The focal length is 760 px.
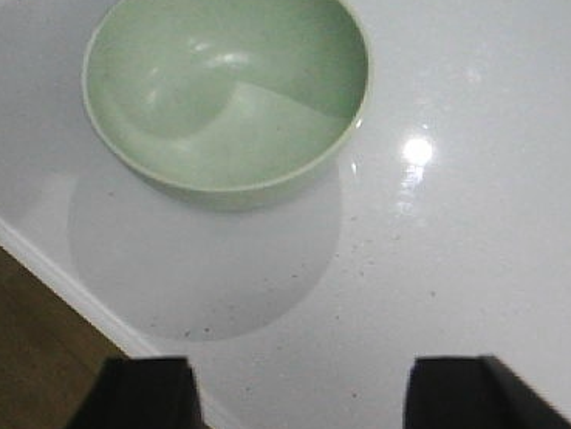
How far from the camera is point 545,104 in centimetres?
40.8

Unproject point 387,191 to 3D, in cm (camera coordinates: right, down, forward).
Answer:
(5.1, -1.2, 38.3)

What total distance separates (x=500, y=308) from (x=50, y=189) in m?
0.228

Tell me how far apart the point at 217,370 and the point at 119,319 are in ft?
0.172

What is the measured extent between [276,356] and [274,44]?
6.32 inches

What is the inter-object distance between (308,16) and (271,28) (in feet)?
0.076

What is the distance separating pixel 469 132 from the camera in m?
0.399

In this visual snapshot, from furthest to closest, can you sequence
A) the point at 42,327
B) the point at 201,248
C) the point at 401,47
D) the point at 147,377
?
the point at 42,327, the point at 401,47, the point at 201,248, the point at 147,377

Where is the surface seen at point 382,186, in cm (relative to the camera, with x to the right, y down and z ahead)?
(4.9, -1.4, 38.4)

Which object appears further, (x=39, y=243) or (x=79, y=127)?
(x=79, y=127)

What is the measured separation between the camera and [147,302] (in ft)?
1.173

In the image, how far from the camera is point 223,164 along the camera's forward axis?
1.250 feet

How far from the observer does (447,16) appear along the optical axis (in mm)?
437

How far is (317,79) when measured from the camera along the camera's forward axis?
0.385 metres

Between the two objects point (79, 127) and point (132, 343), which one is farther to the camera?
point (79, 127)

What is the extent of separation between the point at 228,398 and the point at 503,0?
0.903 ft

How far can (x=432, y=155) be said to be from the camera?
393mm

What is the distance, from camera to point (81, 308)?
359 mm

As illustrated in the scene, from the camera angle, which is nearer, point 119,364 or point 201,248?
point 119,364

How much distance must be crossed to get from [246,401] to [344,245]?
88 millimetres

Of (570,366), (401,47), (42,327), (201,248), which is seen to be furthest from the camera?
(42,327)

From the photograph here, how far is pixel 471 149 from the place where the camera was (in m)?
0.395

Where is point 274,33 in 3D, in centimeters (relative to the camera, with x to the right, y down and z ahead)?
(-0.6, -9.3, 39.2)
